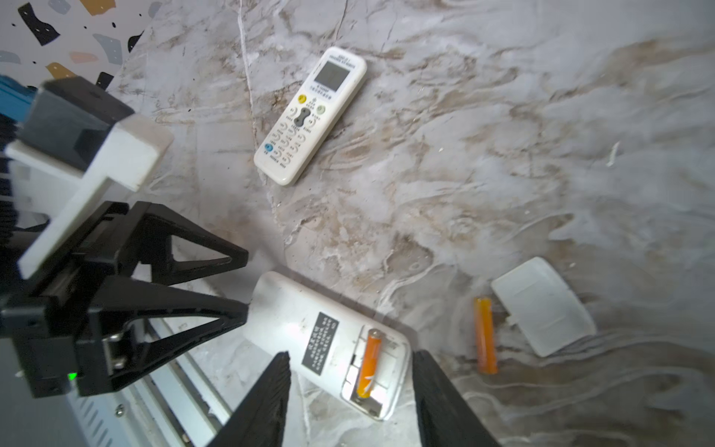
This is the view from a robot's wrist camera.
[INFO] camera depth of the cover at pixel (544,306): 160 mm
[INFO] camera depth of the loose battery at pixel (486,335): 160 mm
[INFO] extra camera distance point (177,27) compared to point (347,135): 139 mm
